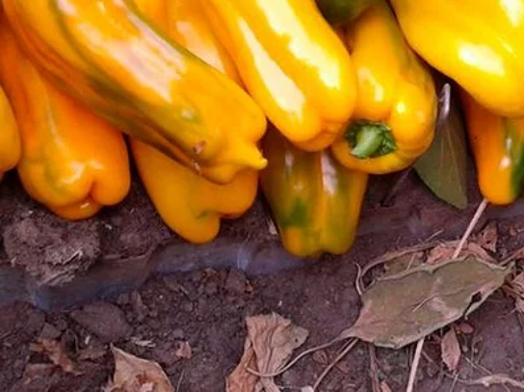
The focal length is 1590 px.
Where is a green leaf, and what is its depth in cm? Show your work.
Position in the image: (446, 163)
Edges: (446, 202), (453, 106)
Size in the image = √((453 − 446)² + (202 − 106)²) = 96 px
Real size ≈ 6.0 cm
Distance from the camera = focal length × real size ÷ size in the image = 1590 × 6.0 ÷ 96 = 99.4 cm
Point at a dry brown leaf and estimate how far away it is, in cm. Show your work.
Position in the image: (424, 300)
Edges: (341, 334), (507, 268)
Size in the image = √((507 − 341)² + (334 − 268)²) = 179 px
Real size ≈ 11.0 cm
Distance from the camera = focal length × real size ÷ size in the image = 1590 × 11.0 ÷ 179 = 97.7 cm
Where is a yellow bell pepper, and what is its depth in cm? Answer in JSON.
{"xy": [166, 174], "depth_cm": 89.8}
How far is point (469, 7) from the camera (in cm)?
92.8
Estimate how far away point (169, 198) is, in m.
0.901
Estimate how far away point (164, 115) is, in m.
0.837
